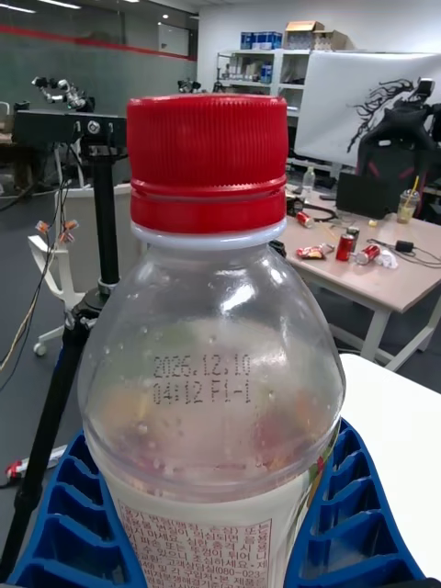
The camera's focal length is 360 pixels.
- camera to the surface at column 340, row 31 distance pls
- about 5.79 m
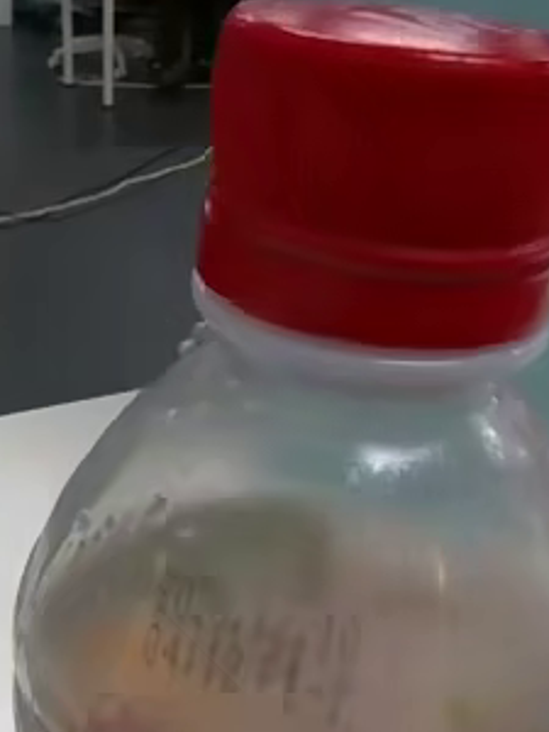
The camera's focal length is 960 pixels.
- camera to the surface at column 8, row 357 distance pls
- about 2.30 m
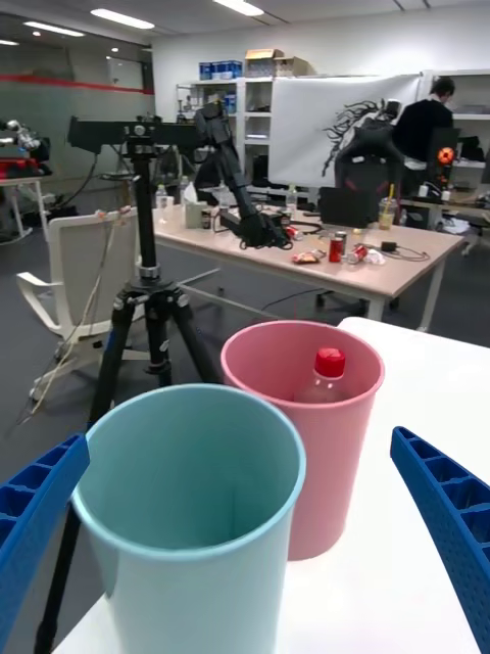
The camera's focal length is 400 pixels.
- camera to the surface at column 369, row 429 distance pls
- about 0.64 m
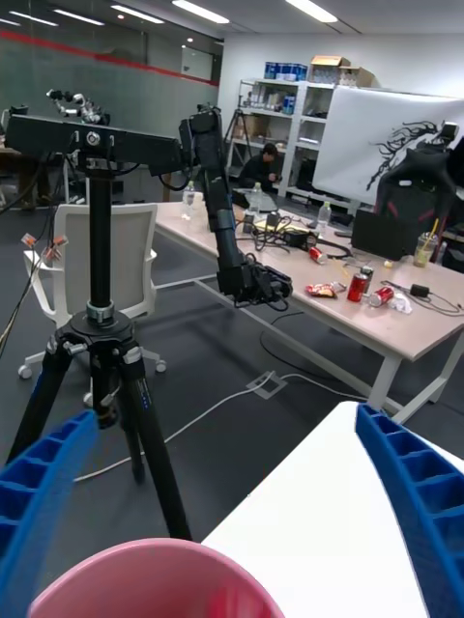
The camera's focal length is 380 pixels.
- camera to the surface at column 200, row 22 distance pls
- about 6.66 m
